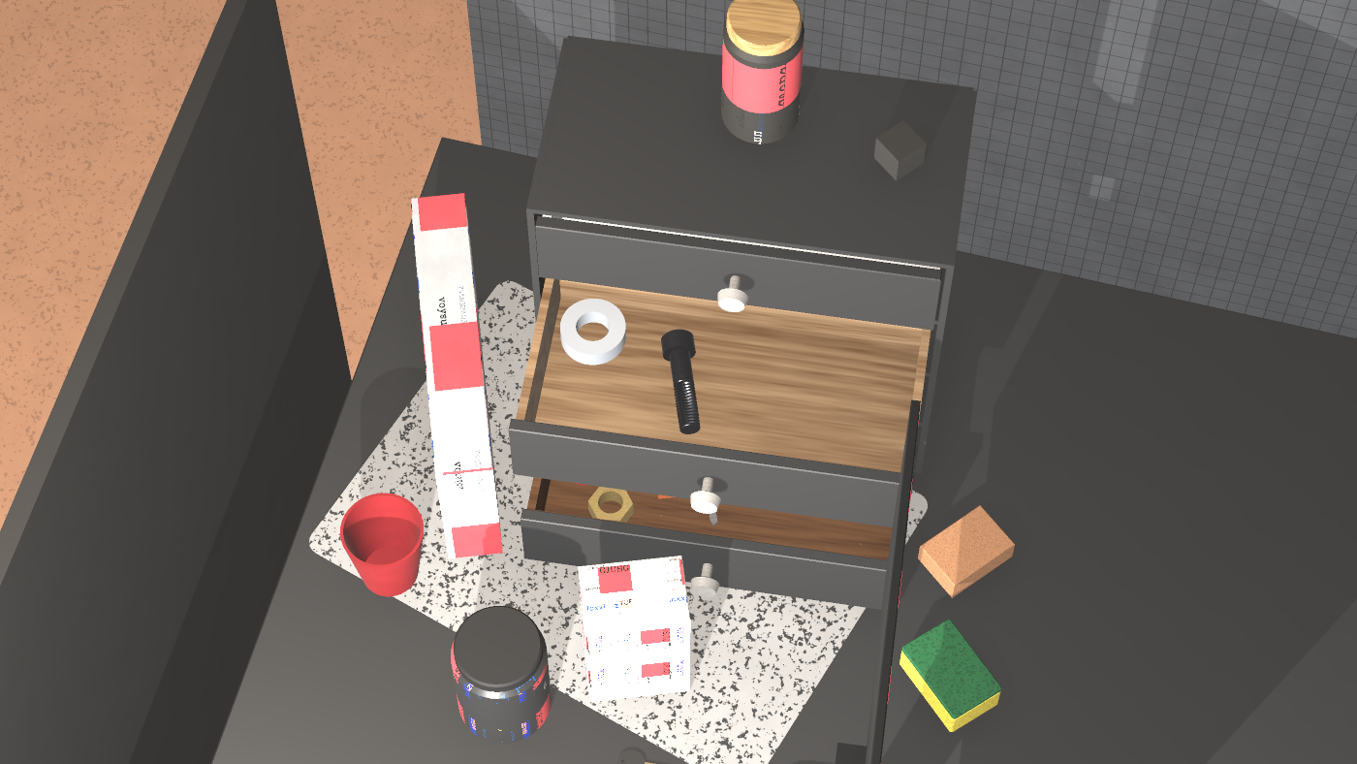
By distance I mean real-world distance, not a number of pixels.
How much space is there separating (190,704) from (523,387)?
835mm

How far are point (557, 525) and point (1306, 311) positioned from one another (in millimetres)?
949

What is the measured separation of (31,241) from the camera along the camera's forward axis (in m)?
3.962

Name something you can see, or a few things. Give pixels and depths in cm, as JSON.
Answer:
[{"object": "bolt", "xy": [682, 377], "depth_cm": 263.8}]

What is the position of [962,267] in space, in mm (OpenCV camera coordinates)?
(296, -120, 2967)

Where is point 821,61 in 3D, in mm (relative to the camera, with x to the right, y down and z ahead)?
(150, -337, 2993)

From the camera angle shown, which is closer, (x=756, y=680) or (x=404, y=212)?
(x=756, y=680)

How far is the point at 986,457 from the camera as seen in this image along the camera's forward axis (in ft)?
9.370

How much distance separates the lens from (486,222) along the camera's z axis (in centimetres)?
299.4

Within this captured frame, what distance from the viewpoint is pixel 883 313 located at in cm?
257.0

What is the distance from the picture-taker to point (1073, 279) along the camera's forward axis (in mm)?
2960

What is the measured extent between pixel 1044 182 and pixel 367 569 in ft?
2.877

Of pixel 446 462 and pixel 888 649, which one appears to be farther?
pixel 446 462

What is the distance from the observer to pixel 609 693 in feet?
8.890

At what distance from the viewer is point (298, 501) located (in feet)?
11.436

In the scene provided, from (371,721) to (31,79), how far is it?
170.5cm

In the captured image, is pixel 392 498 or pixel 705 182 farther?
pixel 392 498

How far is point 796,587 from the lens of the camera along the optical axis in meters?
2.747
